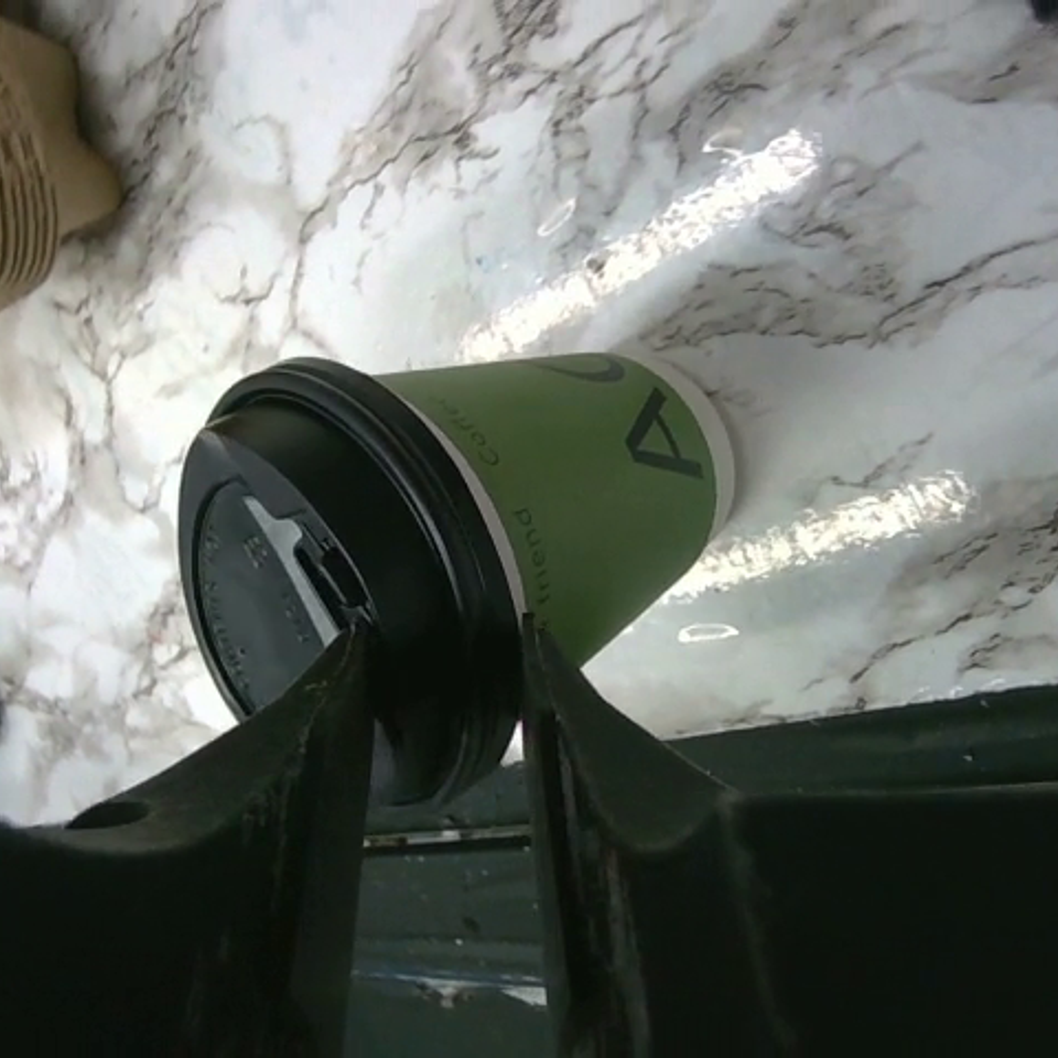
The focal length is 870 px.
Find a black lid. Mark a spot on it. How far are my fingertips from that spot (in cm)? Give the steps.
Where the fingertips would meet: pixel (448, 648), depth ≈ 14.9 cm
Black lid: pixel (329, 516), depth ≈ 13.5 cm
Ahead = object depth - fingertip depth = 13.5 - 14.9 = -1.4 cm
Right of the fingertips ≈ -1.8 cm
Down from the fingertips ≈ -2.2 cm
Total distance = √(ahead² + right² + down²) = √((-1.4)² + (-1.8)² + (-2.2)²) = 3.2 cm
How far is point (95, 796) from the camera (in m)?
0.535
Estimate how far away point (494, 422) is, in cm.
16.0
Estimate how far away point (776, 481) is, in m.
0.225
